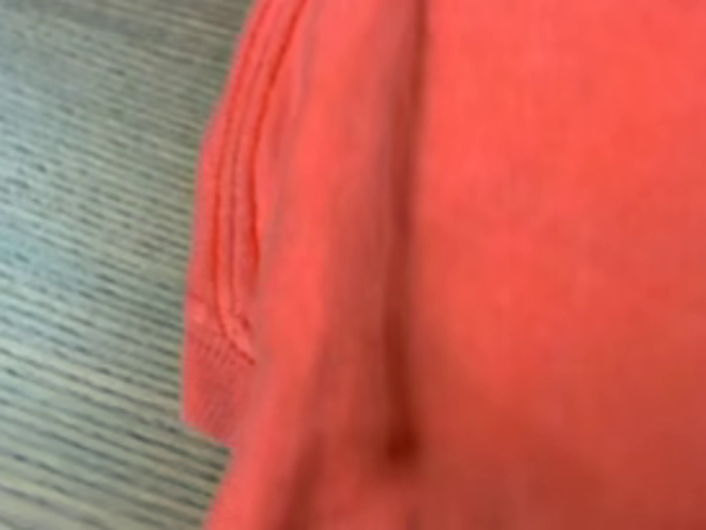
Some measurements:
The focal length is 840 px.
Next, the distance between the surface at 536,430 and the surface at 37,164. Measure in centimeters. 11.3 cm.
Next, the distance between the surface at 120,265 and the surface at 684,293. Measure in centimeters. 11.4 cm.
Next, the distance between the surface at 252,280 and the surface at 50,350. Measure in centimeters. 4.2 cm.
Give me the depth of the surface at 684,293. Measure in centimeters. 16.7 cm.
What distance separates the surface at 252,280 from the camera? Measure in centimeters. 16.2 cm.
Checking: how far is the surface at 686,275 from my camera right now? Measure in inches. 6.6 in.
